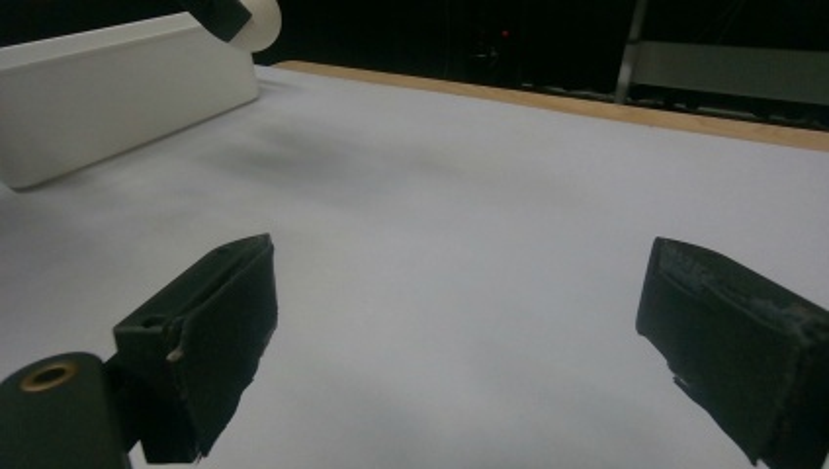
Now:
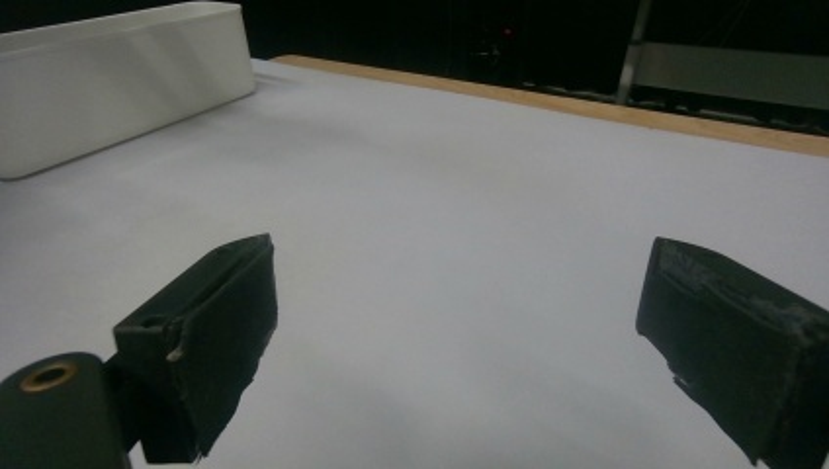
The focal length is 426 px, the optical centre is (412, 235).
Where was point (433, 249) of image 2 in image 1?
[439, 250]
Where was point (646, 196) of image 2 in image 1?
[648, 194]
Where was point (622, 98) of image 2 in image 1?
[621, 97]
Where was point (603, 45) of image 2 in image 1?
[600, 45]
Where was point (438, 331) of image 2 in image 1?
[448, 330]
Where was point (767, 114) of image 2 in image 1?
[766, 110]
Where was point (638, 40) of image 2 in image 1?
[635, 39]
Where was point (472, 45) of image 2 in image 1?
[470, 48]
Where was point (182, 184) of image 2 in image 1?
[190, 191]
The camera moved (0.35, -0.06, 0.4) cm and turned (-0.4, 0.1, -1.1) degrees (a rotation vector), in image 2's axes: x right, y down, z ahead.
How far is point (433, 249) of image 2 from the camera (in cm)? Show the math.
In image 1: (439, 250)
Lens distortion: small
Corrected for the turn = (439, 250) rotated by (0.4, -0.1, 1.1) degrees = (438, 248)
Shift in x = 438 − 433 = 5 px, too small to triangulate
Depth by eye ≈ 26.0 cm
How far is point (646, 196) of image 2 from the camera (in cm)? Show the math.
In image 1: (648, 194)
Lens distortion: small
Corrected for the turn = (648, 194) rotated by (0.4, -0.1, 1.1) degrees = (648, 196)
Shift in x = 648 − 646 = 2 px, too small to triangulate
Depth by eye ≈ 29.5 cm
